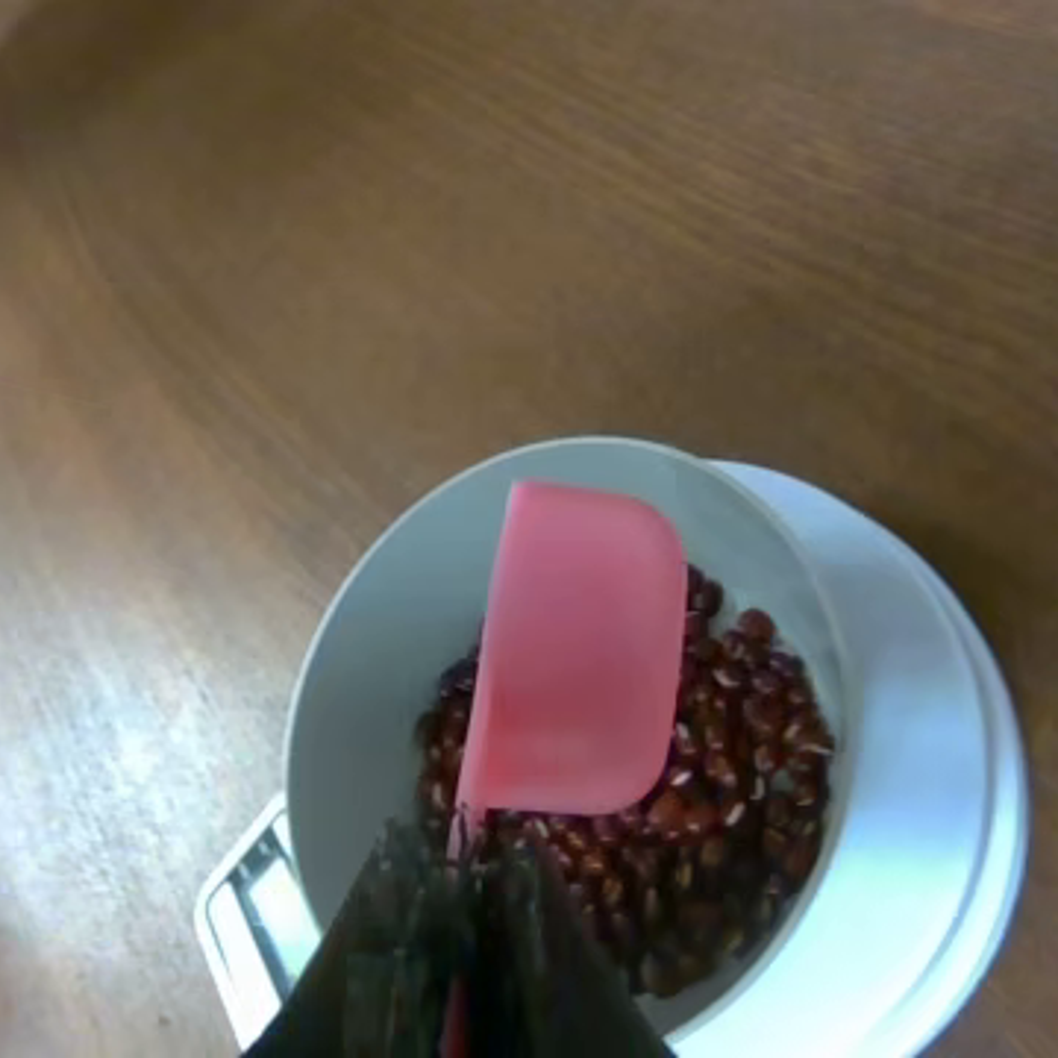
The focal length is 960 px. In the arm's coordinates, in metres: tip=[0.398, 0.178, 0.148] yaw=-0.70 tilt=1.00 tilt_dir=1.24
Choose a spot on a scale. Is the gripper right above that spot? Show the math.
Scale: at (871, 980)
Where the gripper would land: (768, 946)
Gap right in the image: about 0.016 m
Gap up in the image: about -0.006 m
Image right, in the arm's axes = (cos(yaw), sin(yaw)) = (cos(-0.70), sin(-0.70)) = (0.765, -0.644)
Image up, in the arm's axes = (-sin(yaw), cos(yaw)) = (0.644, 0.765)
Move = gap right * image right + gap up * image up = 0.016 * (0.765, -0.644) + (-0.006) * (0.644, 0.765) = (0.008, -0.015) m
Target = tip + move = (0.398, 0.178) + (0.008, -0.015) = (0.406, 0.163) m
Length of the move = sqrt(0.008^2 + (-0.015)^2) = 0.017 m
Lined up (within 0.02 m)? 0.017 < 0.02, so yes
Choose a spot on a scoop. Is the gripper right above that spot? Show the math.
Scoop: at (583, 636)
Where the gripper would land: (768, 946)
Gap right in the image: about 0.009 m, after correcting for the viewing angle (in raw pixels, the point is left of the landing spot)
Gap up in the image: about 0.026 m
Image right, in the arm's axes = (cos(yaw), sin(yaw)) = (cos(-0.70), sin(-0.70)) = (0.765, -0.644)
Image up, in the arm's axes = (-sin(yaw), cos(yaw)) = (0.644, 0.765)
Move = gap right * image right + gap up * image up = 0.009 * (0.765, -0.644) + 0.026 * (0.644, 0.765) = (0.024, 0.014) m
Target = tip + move = (0.398, 0.178) + (0.024, 0.014) = (0.422, 0.192) m
Length of the move = sqrt(0.024^2 + 0.014^2) = 0.028 m
Lined up (within 0.02 m)? 0.028 >= 0.02, so no
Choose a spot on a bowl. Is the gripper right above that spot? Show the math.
Bowl: at (401, 627)
Where the gripper would land: (768, 946)
Gap right in the image: about -0.073 m
Gap up in the image: about 0.071 m
Image right, in the arm's axes = (cos(yaw), sin(yaw)) = (cos(-0.70), sin(-0.70)) = (0.765, -0.644)
Image up, in the arm's axes = (-sin(yaw), cos(yaw)) = (0.644, 0.765)
Move = gap right * image right + gap up * image up = -0.073 * (0.765, -0.644) + 0.071 * (0.644, 0.765) = (-0.010, 0.101) m
Target = tip + move = (0.398, 0.178) + (-0.010, 0.101) = (0.388, 0.279) m
Length of the move = sqrt((-0.010)^2 + 0.101^2) = 0.101 m
Lined up (within 0.02 m)? 0.101 >= 0.02, so no
